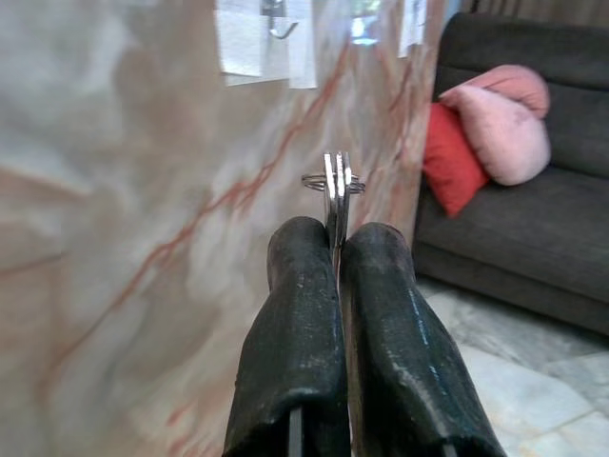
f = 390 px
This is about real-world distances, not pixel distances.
Question: The point at 86,278 from the point at 58,327, distance? A rough figure will do. Write numbers in words.
Answer: two centimetres

Question: From the camera's point of view, is the point at 176,90 more than 41 centimetres away? True or false?
Answer: false

Question: the point at 416,44 vs the point at 50,25, which is further away
Answer: the point at 416,44

Question: Check whether the distance from the camera to the point at 73,435 is below 13 centimetres. True or false?
Answer: false

Question: Let me check the distance from the point at 50,25 to the point at 416,44. A rough figure will do. Write numbers in words.
Answer: forty-five centimetres

